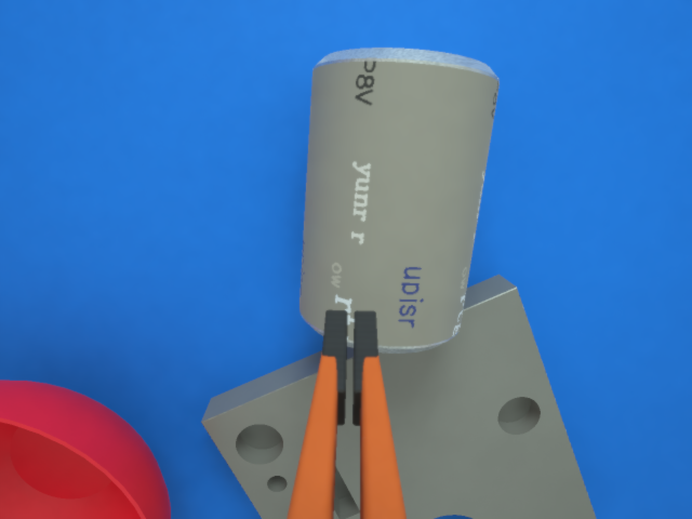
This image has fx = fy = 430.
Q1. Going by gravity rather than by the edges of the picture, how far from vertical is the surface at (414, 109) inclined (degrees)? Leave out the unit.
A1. 86

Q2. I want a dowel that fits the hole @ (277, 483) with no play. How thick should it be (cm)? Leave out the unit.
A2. 1.1

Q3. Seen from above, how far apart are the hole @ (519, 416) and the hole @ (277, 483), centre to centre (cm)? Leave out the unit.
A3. 13.9

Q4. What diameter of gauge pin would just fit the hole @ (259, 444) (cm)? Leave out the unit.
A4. 2.6

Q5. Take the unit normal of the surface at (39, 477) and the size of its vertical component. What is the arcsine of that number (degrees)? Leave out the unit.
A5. 90

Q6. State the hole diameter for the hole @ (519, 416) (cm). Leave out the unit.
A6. 2.4

